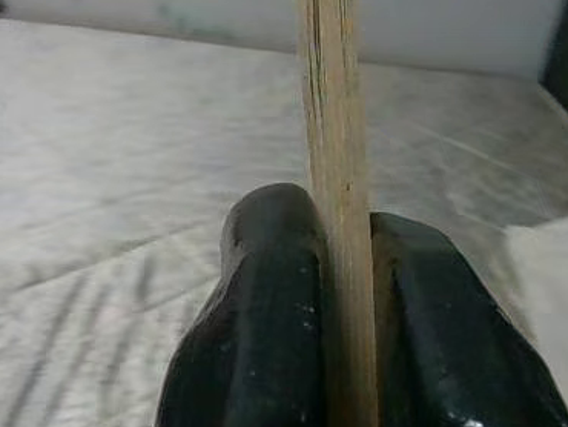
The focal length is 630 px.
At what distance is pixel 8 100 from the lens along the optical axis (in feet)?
3.295

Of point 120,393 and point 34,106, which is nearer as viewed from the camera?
point 120,393

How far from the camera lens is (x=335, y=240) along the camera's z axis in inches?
3.31

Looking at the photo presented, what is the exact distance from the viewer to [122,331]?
0.615m

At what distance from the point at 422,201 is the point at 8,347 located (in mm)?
562

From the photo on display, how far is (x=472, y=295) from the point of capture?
0.069 meters

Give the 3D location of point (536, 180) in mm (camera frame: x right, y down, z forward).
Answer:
(400, -53, 978)

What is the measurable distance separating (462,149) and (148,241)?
1.882 feet

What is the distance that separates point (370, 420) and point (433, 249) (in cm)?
2.2

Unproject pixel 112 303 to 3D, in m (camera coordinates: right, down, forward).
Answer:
(-0.176, 0.091, 0.647)

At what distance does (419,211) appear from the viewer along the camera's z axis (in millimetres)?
867

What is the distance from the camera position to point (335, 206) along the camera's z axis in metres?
0.086

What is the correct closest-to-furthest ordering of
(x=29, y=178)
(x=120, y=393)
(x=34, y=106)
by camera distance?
(x=120, y=393) < (x=29, y=178) < (x=34, y=106)

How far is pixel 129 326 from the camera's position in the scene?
2.042 feet

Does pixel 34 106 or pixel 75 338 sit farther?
pixel 34 106

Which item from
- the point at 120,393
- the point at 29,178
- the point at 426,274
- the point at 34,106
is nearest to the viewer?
the point at 426,274

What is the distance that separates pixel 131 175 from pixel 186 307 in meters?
0.276

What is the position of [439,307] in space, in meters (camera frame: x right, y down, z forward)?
(0.017, 0.010, 0.067)

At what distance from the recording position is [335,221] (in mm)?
85

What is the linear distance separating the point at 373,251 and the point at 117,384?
0.526 meters

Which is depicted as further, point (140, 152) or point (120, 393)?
point (140, 152)

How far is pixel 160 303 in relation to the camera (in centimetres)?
65.5
